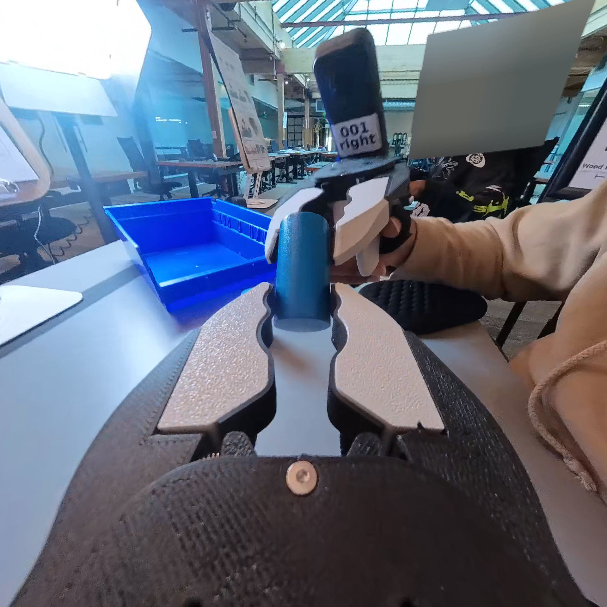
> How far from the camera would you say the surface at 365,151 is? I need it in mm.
232 millimeters
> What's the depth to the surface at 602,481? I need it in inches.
6.6 inches
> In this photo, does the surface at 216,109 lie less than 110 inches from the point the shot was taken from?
no
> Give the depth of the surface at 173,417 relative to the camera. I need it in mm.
64 millimeters
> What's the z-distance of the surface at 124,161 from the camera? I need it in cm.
477.7 centimeters
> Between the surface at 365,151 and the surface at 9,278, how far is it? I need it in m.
2.476 meters
